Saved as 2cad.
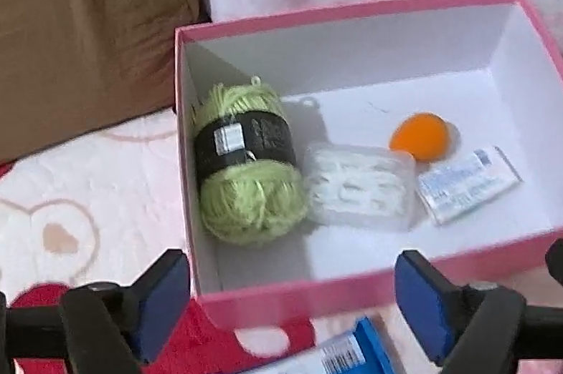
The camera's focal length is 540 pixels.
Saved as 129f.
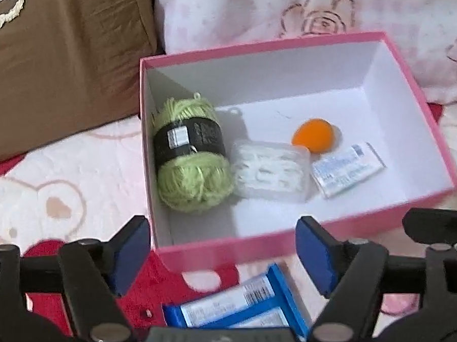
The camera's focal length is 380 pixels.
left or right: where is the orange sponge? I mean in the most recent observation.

right

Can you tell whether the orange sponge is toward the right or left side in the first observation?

right

